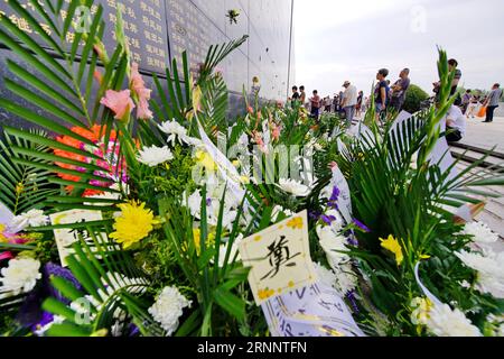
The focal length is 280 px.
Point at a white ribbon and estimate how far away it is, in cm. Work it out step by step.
Position in the image: (223, 165)
Opposite edges: (196, 116), (242, 198)
Apparent span = √((242 - 196)² + (198 - 116)²) = 94 px
True span ≈ 29.0 cm
Depth = focal length × true span / apparent span = 280 × 29.0 / 94 = 86.4 cm
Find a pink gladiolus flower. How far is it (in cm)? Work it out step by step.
Position in the image: (140, 93)
Opposite edges: (133, 63), (147, 119)
Apparent span = √((147 - 133)² + (119 - 63)²) = 58 px
True span ≈ 16.7 cm
Depth = focal length × true span / apparent span = 280 × 16.7 / 58 = 80.6 cm
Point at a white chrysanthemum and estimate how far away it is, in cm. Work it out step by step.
Position in the image: (450, 322)
Opposite edges: (429, 315), (481, 333)
Apparent span = √((481 - 429)² + (333 - 315)²) = 55 px
True span ≈ 10.9 cm
Depth = focal length × true span / apparent span = 280 × 10.9 / 55 = 55.5 cm
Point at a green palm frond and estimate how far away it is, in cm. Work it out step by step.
Position in the image: (102, 291)
Opposite edges: (86, 224), (117, 334)
Apparent span = √((117 - 86)² + (334 - 224)²) = 114 px
True span ≈ 24.4 cm
Depth = focal length × true span / apparent span = 280 × 24.4 / 114 = 59.9 cm
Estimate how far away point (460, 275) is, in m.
0.762
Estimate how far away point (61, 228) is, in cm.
71.5
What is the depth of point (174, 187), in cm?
82.4
